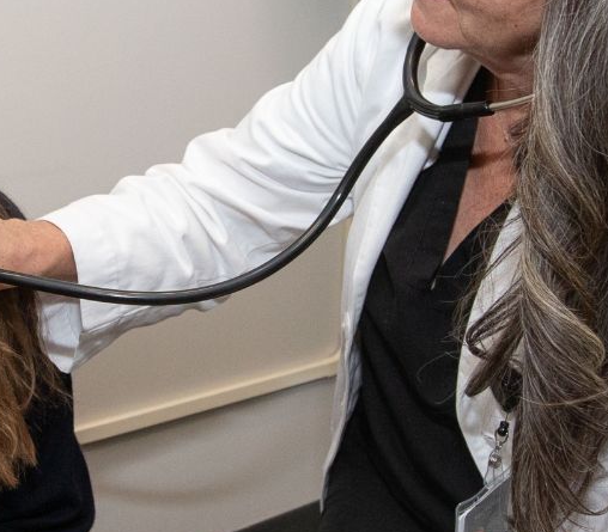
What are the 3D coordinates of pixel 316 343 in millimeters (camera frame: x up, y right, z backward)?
(-138, 19, -2059)

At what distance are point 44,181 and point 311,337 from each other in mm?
639

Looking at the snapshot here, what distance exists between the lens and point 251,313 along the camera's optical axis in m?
1.92

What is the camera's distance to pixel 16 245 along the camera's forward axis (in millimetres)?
1030

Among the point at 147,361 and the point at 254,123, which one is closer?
the point at 254,123

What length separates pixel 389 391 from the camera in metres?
1.20

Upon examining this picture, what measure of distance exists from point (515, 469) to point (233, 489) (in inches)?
44.8

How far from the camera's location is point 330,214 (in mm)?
1096

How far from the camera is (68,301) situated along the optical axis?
111 centimetres

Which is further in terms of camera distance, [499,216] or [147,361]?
[147,361]

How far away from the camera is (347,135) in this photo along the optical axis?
122 cm

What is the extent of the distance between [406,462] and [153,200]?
0.38 meters

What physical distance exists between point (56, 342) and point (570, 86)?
0.56 m

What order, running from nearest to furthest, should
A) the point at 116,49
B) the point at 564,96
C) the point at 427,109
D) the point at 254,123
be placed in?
the point at 564,96, the point at 427,109, the point at 254,123, the point at 116,49

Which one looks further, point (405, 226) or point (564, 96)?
point (405, 226)

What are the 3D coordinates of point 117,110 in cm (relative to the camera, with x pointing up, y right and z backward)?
(23, -27, -166)

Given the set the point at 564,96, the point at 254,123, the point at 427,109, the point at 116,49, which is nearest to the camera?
the point at 564,96

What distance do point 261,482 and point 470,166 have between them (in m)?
1.06

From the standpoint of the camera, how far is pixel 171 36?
1.69 metres

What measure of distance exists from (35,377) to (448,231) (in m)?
0.43

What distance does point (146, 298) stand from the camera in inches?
40.4

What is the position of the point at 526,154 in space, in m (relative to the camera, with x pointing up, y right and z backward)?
(0.08, 0.16, -0.89)

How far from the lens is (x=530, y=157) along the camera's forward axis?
2.86 ft
